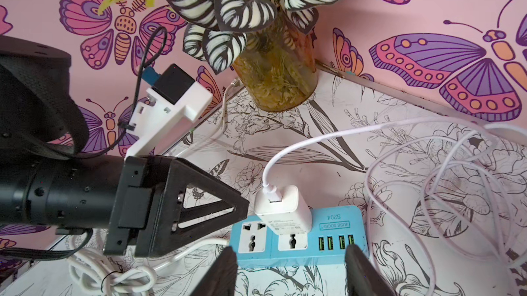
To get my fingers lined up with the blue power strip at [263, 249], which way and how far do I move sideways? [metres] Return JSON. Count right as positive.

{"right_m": -0.031}

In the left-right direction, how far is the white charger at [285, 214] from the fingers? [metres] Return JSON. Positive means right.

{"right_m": -0.005}

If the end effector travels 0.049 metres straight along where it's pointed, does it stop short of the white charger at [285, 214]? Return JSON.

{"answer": true}

